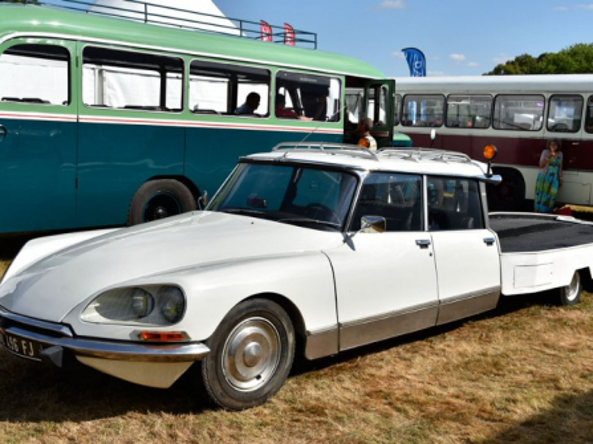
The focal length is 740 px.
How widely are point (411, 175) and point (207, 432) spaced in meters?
2.56

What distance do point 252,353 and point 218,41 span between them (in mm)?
6937

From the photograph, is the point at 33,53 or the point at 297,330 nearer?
the point at 297,330

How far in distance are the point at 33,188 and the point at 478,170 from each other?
512cm

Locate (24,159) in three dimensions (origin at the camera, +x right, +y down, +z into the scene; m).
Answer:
(-3.08, -0.71, 8.47)

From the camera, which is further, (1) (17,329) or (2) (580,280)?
(2) (580,280)

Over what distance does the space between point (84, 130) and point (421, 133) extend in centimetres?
975

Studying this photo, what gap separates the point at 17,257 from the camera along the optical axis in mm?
5053

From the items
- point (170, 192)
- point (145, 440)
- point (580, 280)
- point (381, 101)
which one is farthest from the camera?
point (381, 101)

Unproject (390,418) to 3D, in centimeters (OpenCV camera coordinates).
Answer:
(56, 117, 436)

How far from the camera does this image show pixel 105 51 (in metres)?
9.09

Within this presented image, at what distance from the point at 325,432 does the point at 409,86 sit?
14174 mm

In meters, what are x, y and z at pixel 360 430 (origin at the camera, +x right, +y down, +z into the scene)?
(0.36, 1.18, 4.17)

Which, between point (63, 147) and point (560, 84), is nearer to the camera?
point (63, 147)

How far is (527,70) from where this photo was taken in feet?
237

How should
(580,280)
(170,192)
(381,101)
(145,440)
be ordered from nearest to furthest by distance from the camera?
1. (145,440)
2. (580,280)
3. (170,192)
4. (381,101)

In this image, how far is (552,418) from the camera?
14.5 feet

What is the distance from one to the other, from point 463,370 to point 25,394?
9.65 ft

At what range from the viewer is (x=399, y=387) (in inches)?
192

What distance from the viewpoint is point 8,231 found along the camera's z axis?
8.46 m

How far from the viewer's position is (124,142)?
9429 millimetres

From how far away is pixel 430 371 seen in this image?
521 centimetres

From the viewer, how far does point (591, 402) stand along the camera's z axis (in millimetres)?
4689
